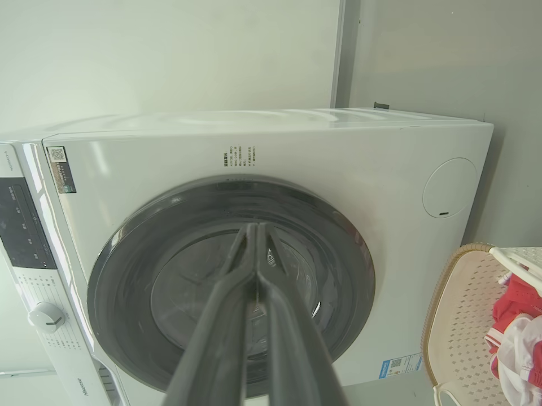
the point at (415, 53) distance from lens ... 68 centimeters
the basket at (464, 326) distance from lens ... 45 centimeters
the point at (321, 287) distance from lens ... 49 centimeters
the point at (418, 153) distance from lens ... 44 centimeters
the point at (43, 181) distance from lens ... 38 centimeters
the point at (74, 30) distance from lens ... 81 centimeters
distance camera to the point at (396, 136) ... 42 centimeters
